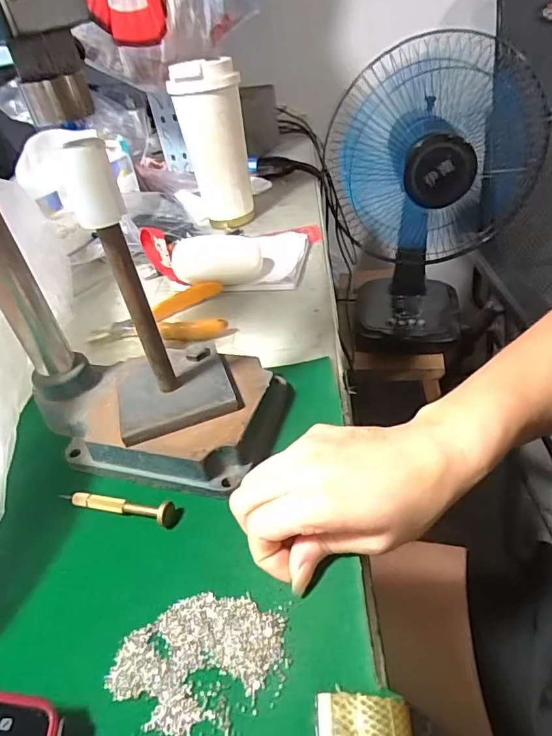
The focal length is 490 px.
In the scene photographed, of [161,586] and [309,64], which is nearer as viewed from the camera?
[161,586]

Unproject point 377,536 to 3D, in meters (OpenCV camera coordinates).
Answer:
(0.053, 0.087, 0.251)

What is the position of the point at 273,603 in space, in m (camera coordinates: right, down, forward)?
(-0.002, 0.127, 0.261)

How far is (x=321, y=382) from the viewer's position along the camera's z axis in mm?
386

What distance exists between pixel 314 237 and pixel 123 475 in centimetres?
39.4

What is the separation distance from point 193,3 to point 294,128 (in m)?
0.442

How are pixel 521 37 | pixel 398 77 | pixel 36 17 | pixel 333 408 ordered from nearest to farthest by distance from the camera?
pixel 36 17 < pixel 333 408 < pixel 398 77 < pixel 521 37

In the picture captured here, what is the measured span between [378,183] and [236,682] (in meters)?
0.726

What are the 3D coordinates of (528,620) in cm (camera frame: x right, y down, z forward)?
(20.1, 20.1, 38.5)

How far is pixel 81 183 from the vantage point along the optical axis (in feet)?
0.817

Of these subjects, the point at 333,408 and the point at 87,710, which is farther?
the point at 333,408

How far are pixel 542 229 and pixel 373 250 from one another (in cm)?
55.3

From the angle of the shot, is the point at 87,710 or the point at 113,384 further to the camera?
the point at 113,384

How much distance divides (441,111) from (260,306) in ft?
1.658

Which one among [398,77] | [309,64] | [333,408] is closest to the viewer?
[333,408]

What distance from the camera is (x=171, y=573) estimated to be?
0.284 meters

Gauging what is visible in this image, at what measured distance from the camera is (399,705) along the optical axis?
0.219 metres

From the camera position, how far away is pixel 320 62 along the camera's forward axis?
1.105 metres

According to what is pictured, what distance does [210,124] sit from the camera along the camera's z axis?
578 mm

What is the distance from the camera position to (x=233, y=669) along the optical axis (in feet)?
0.784

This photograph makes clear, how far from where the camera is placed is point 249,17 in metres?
0.706

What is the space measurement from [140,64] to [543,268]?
97.8cm

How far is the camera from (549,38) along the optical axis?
963 millimetres
